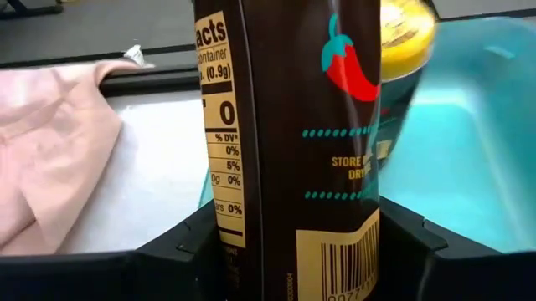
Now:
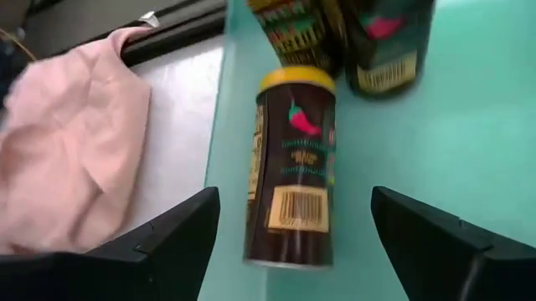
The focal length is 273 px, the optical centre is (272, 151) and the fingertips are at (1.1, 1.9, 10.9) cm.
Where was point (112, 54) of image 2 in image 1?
[92, 83]
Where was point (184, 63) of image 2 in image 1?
[164, 107]
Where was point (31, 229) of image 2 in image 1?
out of view
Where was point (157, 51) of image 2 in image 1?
[138, 90]
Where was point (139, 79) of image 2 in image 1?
[114, 113]
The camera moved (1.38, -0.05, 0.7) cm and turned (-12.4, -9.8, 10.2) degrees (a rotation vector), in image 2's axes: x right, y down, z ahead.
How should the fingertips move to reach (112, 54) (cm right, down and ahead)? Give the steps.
In image 1: (92, 83)
Lens distortion: small
Corrected for the turn = (92, 83) rotated by (12.4, 9.8, -10.2) degrees = (130, 55)
Shift in x = 130 - 112 = 18 px
Pixels from centre = 130 - 272 = -142 px
Depth = (focal length * move right - pixels from centre * move ahead) / shift = (273 * 1.38 - (-142) * 0.7) / 18 = (376.74 - (-99.4)) / 18 = 476.14 / 18 = 26.5 cm
Right of the camera: about -15.8 cm
Down from the camera: about -9.5 cm
Offset = (right, down, depth) - fingertips = (-15.8, -9.5, 26.5) - (1.1, 1.9, 10.9) = (-16.9, -11.4, 15.6) cm
Would closing now pinch that exact spot? no
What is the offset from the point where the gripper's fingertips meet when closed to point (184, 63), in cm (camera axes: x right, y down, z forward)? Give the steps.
In image 1: (164, 107)
Lens distortion: small
Corrected for the turn = (164, 107) rotated by (12.4, 9.8, -10.2) degrees = (200, 64)
Shift in x = 200 - 184 = 16 px
Pixels from centre = 200 - 272 = -72 px
Depth = (focal length * move right - pixels from centre * move ahead) / shift = (273 * 1.38 - (-72) * 0.7) / 16 = (376.74 - (-50.4)) / 16 = 427.14 / 16 = 26.7 cm
Right of the camera = (x - centre x) * depth / focal length = (184 - 272) * 26.7 / 273 = -8.6 cm
Down from the camera = (y - centre y) * depth / focal length = (63 - 151) * 26.7 / 273 = -8.6 cm
Offset = (right, down, depth) - fingertips = (-8.6, -8.6, 26.7) - (1.1, 1.9, 10.9) = (-9.7, -10.5, 15.8) cm
Would closing now pinch that exact spot? no
